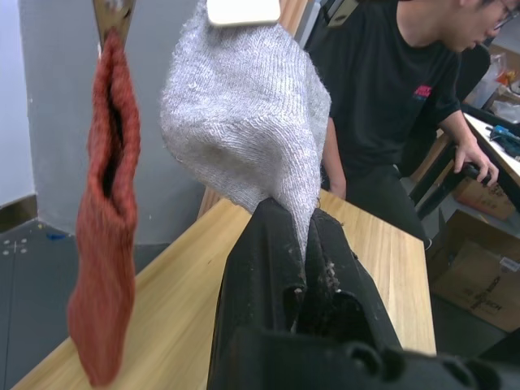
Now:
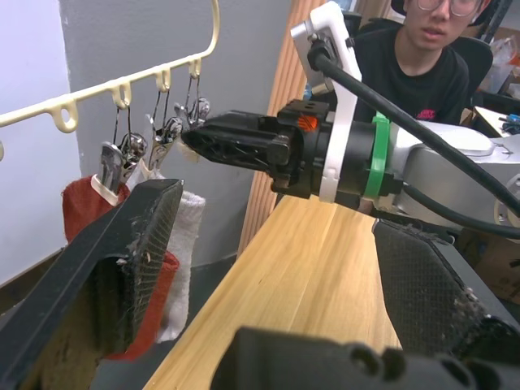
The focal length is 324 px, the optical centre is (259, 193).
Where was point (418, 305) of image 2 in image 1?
on the gripper
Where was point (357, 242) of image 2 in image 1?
hidden
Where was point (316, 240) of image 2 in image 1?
hidden
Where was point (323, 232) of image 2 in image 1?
hidden
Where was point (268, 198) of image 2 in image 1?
hidden
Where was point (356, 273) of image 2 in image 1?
hidden
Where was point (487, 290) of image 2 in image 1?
on the gripper
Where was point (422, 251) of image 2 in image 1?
on the gripper
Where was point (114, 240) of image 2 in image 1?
on the gripper
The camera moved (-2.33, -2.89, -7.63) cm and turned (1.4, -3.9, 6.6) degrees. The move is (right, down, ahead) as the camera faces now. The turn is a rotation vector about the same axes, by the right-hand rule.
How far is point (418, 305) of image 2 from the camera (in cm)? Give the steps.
In image 1: it moves with the camera, so can't triangulate
Depth ≈ 7.7 cm
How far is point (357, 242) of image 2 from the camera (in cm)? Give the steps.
In image 1: hidden, so can't triangulate
Depth ≈ 49.3 cm
